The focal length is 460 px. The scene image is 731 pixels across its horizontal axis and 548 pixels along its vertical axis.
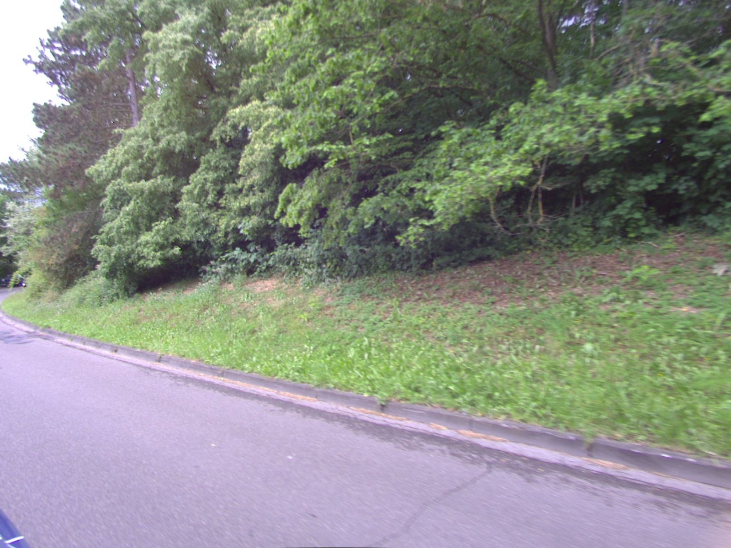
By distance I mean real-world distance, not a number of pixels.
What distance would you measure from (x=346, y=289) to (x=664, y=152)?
6.29m

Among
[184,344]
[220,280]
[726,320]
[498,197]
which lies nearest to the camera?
[726,320]

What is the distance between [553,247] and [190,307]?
8.48m

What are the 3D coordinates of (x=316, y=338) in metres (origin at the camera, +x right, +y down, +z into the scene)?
(-0.84, 1.07, 7.70)

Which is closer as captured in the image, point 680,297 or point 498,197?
point 680,297

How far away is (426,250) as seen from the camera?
9553 millimetres

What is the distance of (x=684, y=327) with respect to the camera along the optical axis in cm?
523

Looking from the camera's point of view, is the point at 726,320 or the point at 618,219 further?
the point at 618,219

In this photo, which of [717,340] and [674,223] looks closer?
[717,340]

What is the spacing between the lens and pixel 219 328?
959 centimetres

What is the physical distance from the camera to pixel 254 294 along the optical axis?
11.4 meters

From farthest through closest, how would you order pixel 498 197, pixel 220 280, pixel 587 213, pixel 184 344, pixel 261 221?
pixel 220 280 > pixel 261 221 > pixel 184 344 > pixel 587 213 > pixel 498 197

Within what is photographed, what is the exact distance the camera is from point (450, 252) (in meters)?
9.67

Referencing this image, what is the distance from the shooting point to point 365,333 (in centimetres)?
738

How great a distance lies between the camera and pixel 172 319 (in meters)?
11.1

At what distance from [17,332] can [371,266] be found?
1448 cm

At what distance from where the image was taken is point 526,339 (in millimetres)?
5982

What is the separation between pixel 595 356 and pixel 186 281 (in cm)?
1329

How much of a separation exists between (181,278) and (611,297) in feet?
45.5

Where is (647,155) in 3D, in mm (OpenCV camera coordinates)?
(5950, -2434, 10039)

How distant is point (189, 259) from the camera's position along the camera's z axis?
13.9 m

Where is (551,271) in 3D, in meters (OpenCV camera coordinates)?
(3.09, -0.04, 7.79)

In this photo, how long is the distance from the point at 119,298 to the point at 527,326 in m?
13.9
